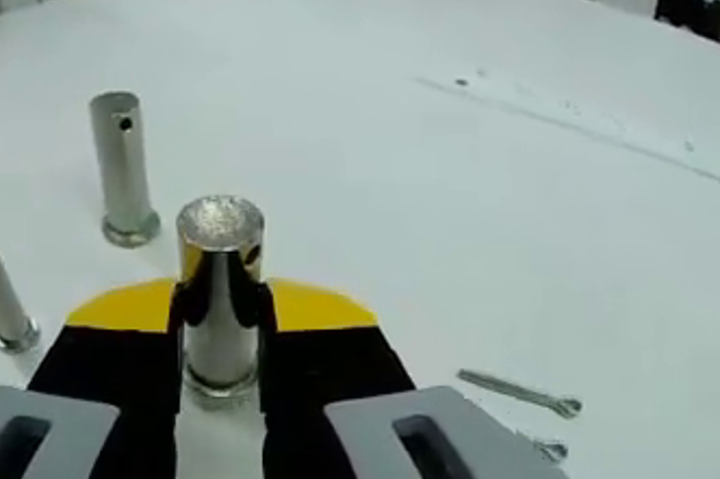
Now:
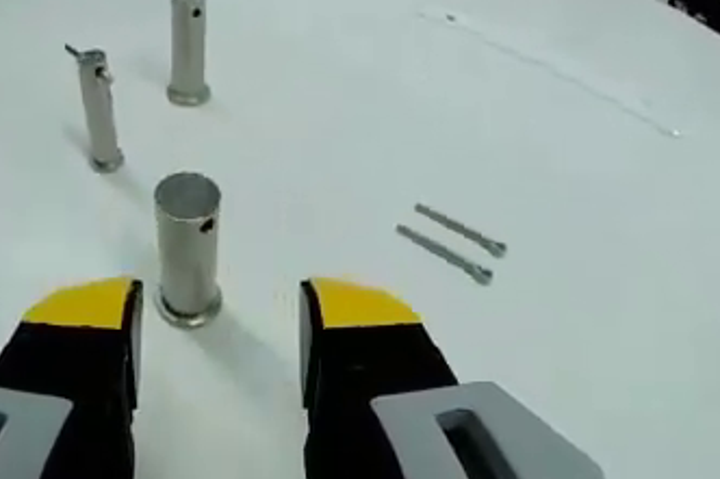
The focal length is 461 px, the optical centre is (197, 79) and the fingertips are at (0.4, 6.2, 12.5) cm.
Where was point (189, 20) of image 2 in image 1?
[118, 133]
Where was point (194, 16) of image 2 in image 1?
[123, 128]
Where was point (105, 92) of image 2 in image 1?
out of view
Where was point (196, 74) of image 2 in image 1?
[138, 201]
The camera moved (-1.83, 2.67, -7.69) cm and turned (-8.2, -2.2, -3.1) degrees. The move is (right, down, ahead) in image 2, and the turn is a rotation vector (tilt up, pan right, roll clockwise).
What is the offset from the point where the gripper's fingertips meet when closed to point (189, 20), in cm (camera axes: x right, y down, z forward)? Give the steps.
Match in image 1: (118, 133)
Lens distortion: small
Without the rotation = (118, 133) rotated by (8.2, 2.2, 3.1) degrees = (136, 63)
Parallax in x = 136 - 189 = -53 px
Pixels from centre = 136 - 197 = -61 px
Depth = (focal length * move right - pixels from centre * move ahead) / parallax = (461 * (-1.83) - (-61) * (-7.69)) / (-53) = (-843.63 - 469.09) / (-53) = -1312.72 / (-53) = 24.8 cm
Right of the camera = (x - centre x) * depth / focal length = (189 - 197) * 24.8 / 461 = -0.4 cm
Down from the camera = (y - centre y) * depth / focal length = (20 - 79) * 24.8 / 461 = -3.2 cm
Offset = (right, down, depth) - fingertips = (-0.4, -3.2, 24.8) - (0.4, 6.2, 12.5) = (-0.8, -9.4, 12.3) cm
If I closed now, would that point be between the fingertips? no
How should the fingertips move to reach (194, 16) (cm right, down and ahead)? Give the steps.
Match in image 1: (123, 128)
Lens distortion: small
Without the rotation = (123, 128) rotated by (8.2, 2.2, 3.1) degrees = (141, 58)
Parallax in x = 141 - 194 = -53 px
Pixels from centre = 141 - 197 = -56 px
Depth = (focal length * move right - pixels from centre * move ahead) / parallax = (461 * (-1.83) - (-56) * (-7.69)) / (-53) = (-843.63 - 430.64) / (-53) = -1274.27 / (-53) = 24.0 cm
Right of the camera = (x - centre x) * depth / focal length = (194 - 197) * 24.0 / 461 = -0.2 cm
Down from the camera = (y - centre y) * depth / focal length = (16 - 79) * 24.0 / 461 = -3.3 cm
Offset = (right, down, depth) - fingertips = (-0.2, -3.3, 24.0) - (0.4, 6.2, 12.5) = (-0.6, -9.5, 11.5) cm
If I closed now, would that point be between the fingertips? no
